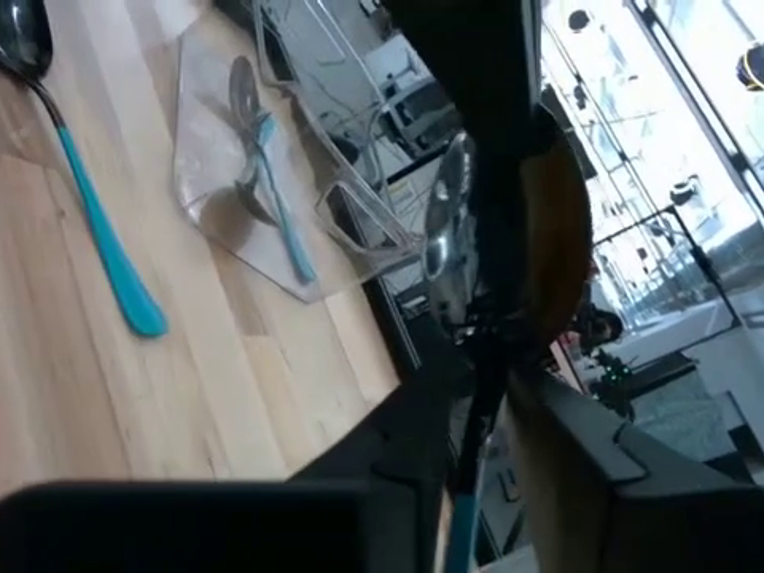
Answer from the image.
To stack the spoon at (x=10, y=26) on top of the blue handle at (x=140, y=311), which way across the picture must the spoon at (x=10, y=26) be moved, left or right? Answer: right
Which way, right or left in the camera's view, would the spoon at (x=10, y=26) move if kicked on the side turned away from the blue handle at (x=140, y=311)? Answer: right
